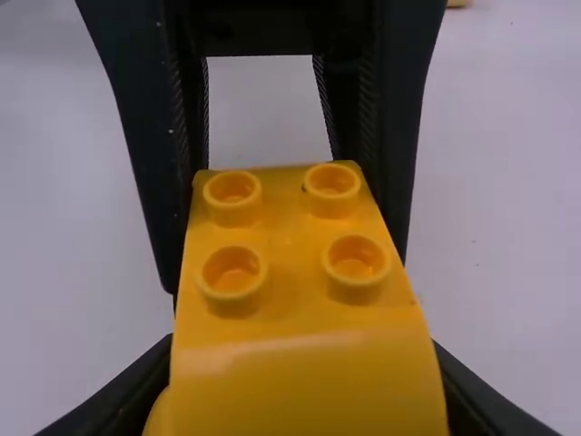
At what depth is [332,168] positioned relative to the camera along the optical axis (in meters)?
0.074

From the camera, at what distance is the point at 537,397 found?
3.95 inches

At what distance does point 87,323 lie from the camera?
0.112 m

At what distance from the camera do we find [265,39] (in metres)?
0.113

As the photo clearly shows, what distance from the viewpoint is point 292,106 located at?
0.212 m

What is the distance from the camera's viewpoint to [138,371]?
7.0 centimetres

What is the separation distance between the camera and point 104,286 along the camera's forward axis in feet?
0.401

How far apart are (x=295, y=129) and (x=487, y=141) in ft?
0.342

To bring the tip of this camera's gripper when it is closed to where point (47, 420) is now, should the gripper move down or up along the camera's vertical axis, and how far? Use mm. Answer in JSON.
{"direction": "down", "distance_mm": 18}

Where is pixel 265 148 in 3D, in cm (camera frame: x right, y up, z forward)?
(-1.3, 3.7, 18.1)

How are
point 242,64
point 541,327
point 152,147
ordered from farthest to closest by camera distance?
point 242,64
point 541,327
point 152,147

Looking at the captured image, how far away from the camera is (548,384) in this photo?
0.337 ft

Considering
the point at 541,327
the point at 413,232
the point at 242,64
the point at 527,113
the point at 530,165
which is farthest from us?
the point at 242,64

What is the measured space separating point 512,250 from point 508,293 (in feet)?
0.074

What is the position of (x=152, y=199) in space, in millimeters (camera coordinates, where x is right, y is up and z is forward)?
(-26, 4, 66)

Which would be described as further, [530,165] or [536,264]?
[530,165]

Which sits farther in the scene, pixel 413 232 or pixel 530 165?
pixel 530 165

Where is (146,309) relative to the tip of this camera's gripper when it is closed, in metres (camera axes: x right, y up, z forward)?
(-0.048, 0.006, 0.022)

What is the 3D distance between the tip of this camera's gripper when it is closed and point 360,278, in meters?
0.044

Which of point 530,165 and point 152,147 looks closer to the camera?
point 152,147

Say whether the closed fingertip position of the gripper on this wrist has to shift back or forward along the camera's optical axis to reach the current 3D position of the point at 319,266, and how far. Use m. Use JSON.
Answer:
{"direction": "back", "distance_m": 0.035}

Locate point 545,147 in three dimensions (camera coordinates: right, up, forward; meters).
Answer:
(0.136, 0.040, 0.190)

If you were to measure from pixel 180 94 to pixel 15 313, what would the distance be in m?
0.099

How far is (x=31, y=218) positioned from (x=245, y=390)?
140mm

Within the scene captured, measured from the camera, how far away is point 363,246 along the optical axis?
6.3 cm

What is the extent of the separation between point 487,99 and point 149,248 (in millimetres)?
220

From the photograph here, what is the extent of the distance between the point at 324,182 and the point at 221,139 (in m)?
0.125
